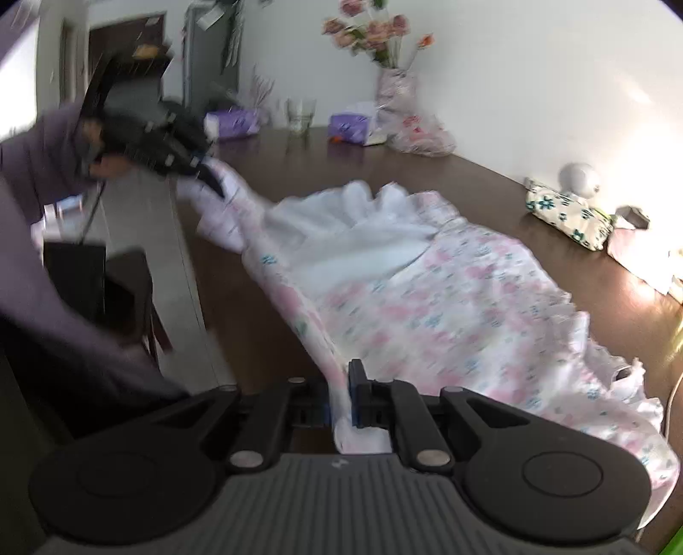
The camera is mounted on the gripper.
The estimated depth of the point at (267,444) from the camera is 6.0 centimeters.
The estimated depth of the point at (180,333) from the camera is 115.0 centimeters.
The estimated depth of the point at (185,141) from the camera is 26.7 centimeters.
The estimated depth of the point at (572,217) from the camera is 44.4 centimeters.
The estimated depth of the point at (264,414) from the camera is 7.5 centimeters.
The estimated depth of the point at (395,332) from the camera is 23.7 centimeters.
